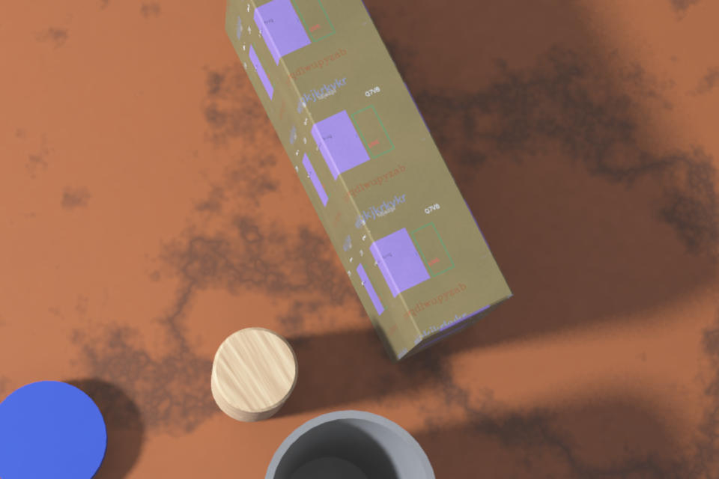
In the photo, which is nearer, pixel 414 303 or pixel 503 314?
pixel 414 303

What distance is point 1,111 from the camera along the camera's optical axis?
0.722 m

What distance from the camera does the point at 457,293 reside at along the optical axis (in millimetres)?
633

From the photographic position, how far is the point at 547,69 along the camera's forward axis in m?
0.751

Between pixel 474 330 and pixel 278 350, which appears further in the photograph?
pixel 474 330

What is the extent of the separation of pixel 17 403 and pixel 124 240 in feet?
0.281

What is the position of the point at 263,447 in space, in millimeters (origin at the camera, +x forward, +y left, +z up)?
(707, 42, -90)

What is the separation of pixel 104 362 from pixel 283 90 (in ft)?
0.475

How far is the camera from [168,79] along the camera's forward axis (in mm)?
732

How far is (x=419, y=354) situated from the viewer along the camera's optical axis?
721mm

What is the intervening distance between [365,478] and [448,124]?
165 mm

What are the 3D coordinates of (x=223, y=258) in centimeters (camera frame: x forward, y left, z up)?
(72.0, 6.0, -0.8)

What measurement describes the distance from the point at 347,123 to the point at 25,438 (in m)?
0.193

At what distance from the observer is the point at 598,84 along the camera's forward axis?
75.2 centimetres

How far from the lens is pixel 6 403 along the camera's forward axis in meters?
0.685

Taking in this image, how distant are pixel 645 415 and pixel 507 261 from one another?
3.62 inches

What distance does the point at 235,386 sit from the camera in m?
0.651

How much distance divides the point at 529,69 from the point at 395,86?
12.4 centimetres

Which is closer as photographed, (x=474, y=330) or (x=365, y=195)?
(x=365, y=195)

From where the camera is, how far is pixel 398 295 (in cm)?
63.1

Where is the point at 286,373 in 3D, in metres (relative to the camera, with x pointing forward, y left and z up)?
(0.654, 0.029, -0.054)
